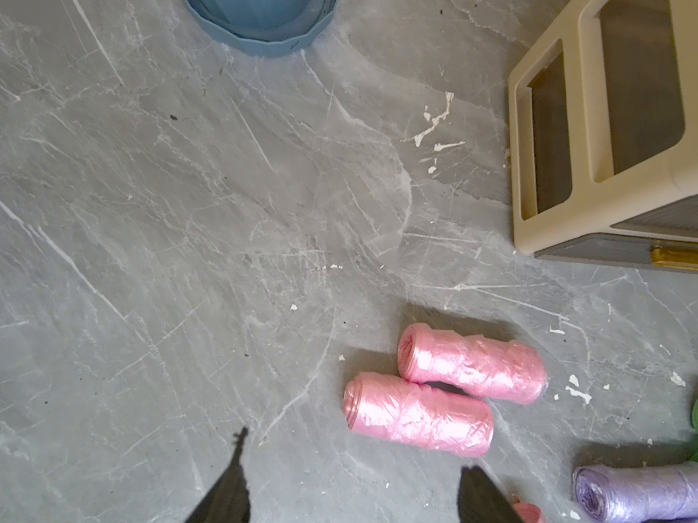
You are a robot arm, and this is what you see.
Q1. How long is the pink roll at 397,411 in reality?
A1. Around 4 inches long.

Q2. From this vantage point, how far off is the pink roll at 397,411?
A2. It's roughly 10 inches from the lens.

